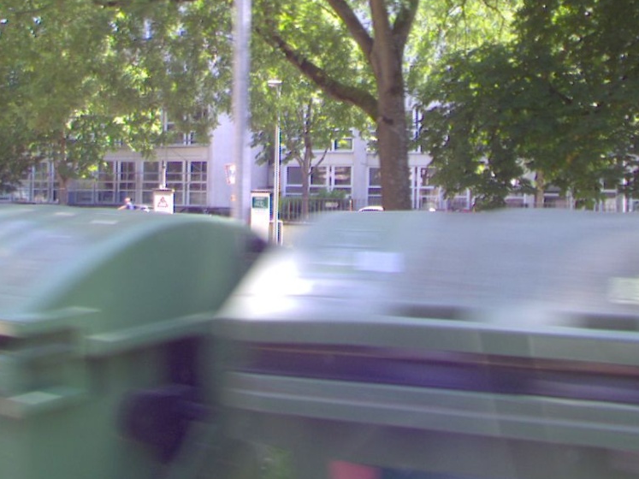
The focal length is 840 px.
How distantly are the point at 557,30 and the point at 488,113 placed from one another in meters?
2.27

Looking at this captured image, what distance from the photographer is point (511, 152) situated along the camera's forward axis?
15850mm

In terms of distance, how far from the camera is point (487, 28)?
20.3 m

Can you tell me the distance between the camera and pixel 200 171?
6153 cm

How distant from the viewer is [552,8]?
16318 mm

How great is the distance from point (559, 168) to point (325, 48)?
23.1 ft

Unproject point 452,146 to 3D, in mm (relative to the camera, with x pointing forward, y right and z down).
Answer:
(18331, 2832, -1944)

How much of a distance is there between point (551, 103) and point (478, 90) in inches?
96.0

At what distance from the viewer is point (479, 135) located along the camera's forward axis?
738 inches

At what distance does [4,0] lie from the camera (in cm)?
838

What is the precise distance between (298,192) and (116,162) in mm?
12618

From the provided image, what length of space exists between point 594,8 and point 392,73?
20.9 feet

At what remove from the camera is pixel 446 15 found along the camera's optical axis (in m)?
19.1

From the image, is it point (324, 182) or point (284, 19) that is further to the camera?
point (324, 182)

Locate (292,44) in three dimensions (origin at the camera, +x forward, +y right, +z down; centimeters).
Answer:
(1628, -55, -367)

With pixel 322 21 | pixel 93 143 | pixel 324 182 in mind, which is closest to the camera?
pixel 322 21

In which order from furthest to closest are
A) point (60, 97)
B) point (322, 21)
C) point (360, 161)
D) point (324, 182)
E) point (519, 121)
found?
point (324, 182), point (360, 161), point (519, 121), point (322, 21), point (60, 97)

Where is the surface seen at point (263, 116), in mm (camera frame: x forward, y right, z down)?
(20512, -1383, -2911)

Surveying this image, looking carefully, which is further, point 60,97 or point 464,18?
point 464,18

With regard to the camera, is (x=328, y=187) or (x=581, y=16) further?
(x=328, y=187)

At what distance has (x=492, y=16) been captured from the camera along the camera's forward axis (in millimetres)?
19882

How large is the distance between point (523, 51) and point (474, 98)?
134 cm

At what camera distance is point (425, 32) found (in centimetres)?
1904
